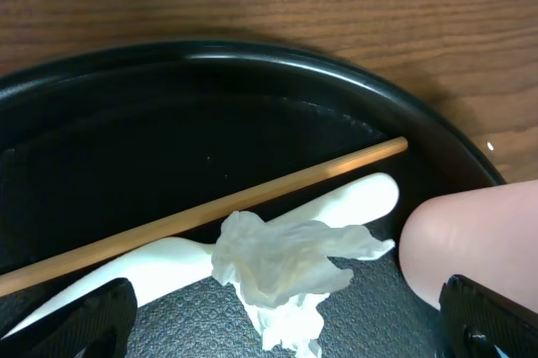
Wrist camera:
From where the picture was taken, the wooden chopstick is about 11.8 centimeters away.
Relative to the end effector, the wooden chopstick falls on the left.
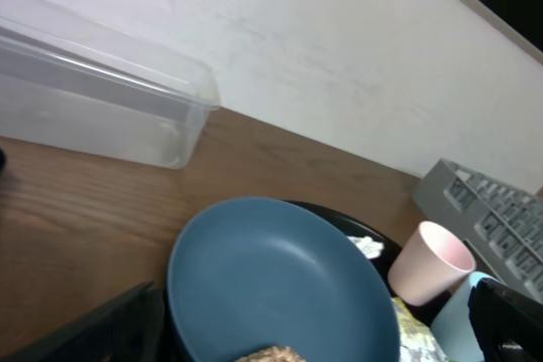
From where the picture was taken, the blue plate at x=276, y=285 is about 31.7 centimeters away.
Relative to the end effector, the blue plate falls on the left.
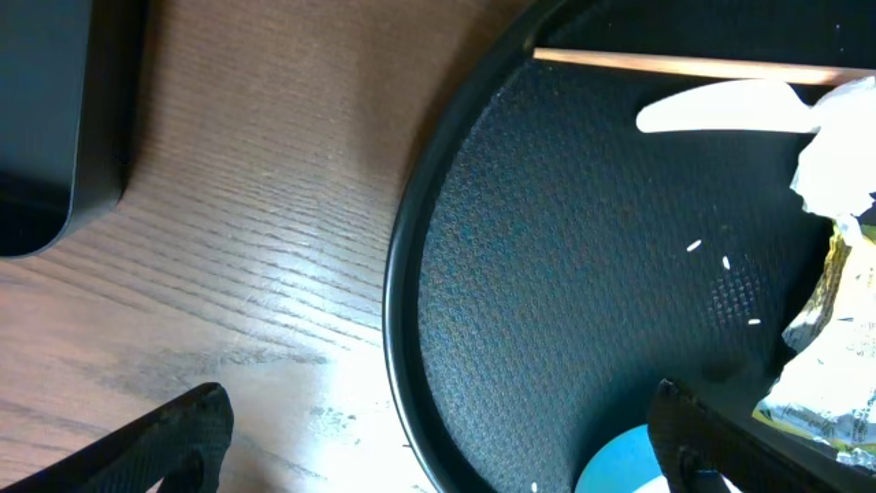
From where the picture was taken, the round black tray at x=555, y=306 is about 22.5 centimeters away.
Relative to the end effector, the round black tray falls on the right.
